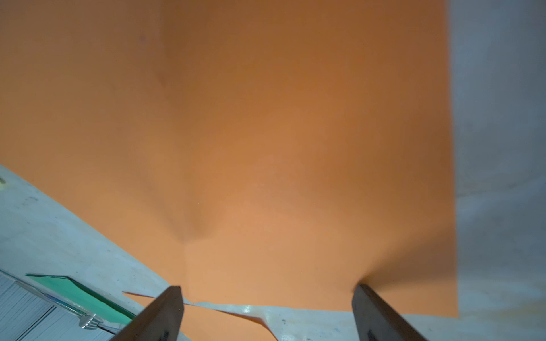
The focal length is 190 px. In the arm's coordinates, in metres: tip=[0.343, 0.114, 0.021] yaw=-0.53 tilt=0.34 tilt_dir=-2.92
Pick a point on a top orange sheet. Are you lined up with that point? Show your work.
Top orange sheet: pixel (239, 133)
Where the gripper would land: (275, 267)
Gap right in the picture ~ -0.012 m
Gap up in the picture ~ 0.073 m
Picture right, in the arm's axes = (cos(yaw), sin(yaw)) = (cos(-0.53), sin(-0.53)) = (0.863, -0.506)
Picture up, in the arm's axes = (-sin(yaw), cos(yaw)) = (0.506, 0.863)
Move = gap right * picture right + gap up * picture up = -0.012 * (0.863, -0.506) + 0.073 * (0.506, 0.863) = (0.027, 0.069) m
Goal = tip + move = (0.343, 0.114) + (0.027, 0.069) = (0.370, 0.183) m
Distance to move = sqrt(0.027**2 + 0.069**2) = 0.074 m
Lined up (within 0.02 m)? 0.074 >= 0.02, so no
